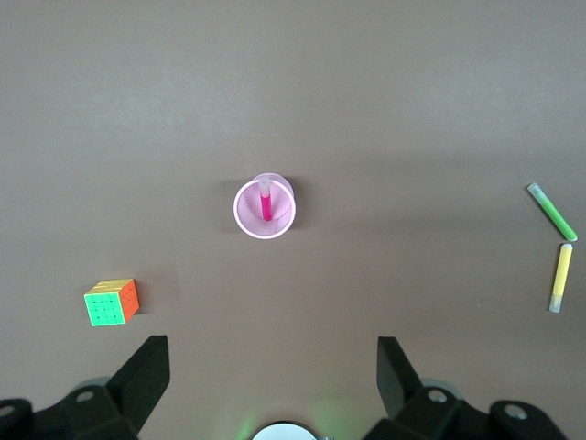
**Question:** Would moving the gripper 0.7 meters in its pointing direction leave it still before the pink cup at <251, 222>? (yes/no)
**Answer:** No.

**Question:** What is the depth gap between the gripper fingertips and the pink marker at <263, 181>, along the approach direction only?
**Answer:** 33.9 centimeters.

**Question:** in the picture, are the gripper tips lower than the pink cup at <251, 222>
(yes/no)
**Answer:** Yes.

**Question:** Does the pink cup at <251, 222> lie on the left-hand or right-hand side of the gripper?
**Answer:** Left.

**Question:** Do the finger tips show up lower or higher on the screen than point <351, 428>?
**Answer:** Higher.

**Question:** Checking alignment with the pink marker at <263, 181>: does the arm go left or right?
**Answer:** Left.

